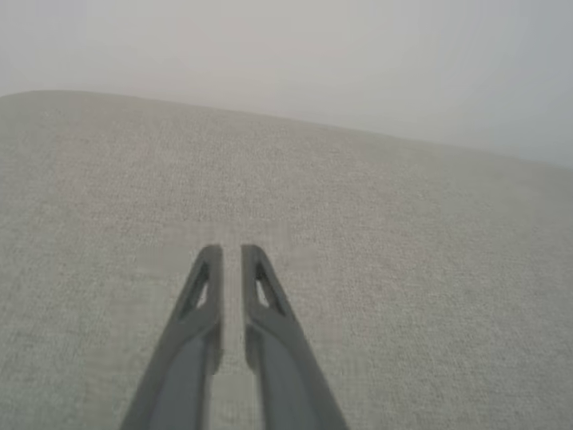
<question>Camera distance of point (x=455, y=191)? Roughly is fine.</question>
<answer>about 387 mm</answer>
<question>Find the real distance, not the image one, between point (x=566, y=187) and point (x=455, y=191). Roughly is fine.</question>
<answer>about 161 mm</answer>
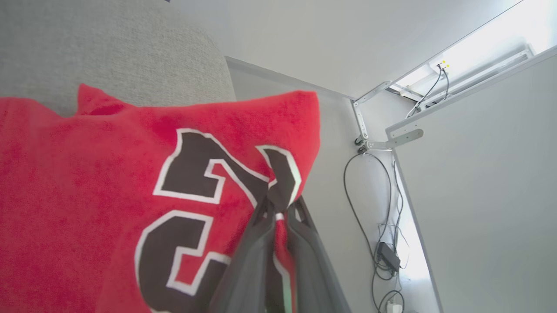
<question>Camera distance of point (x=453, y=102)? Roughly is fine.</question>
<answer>about 587 mm</answer>
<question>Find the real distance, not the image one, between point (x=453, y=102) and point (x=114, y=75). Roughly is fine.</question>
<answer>about 758 mm</answer>
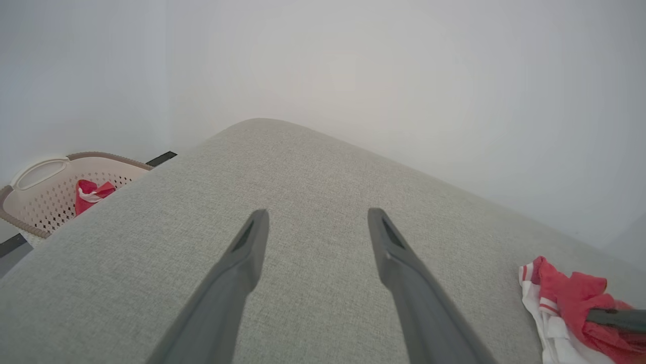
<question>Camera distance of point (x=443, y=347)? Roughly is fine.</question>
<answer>about 54 mm</answer>
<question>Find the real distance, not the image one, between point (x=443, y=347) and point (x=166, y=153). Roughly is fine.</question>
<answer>about 1035 mm</answer>
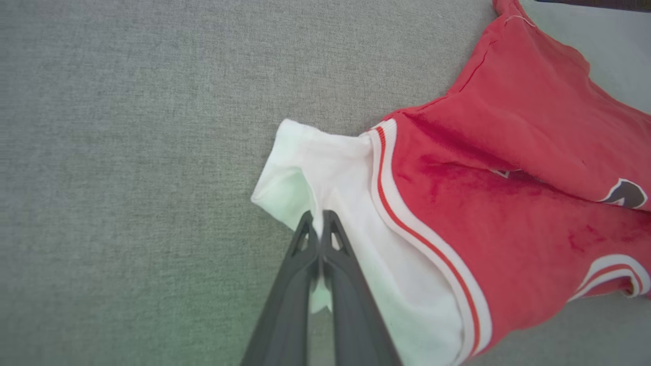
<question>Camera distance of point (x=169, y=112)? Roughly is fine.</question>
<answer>about 124 mm</answer>
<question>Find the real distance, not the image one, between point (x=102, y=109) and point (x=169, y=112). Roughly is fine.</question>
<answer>about 30 mm</answer>
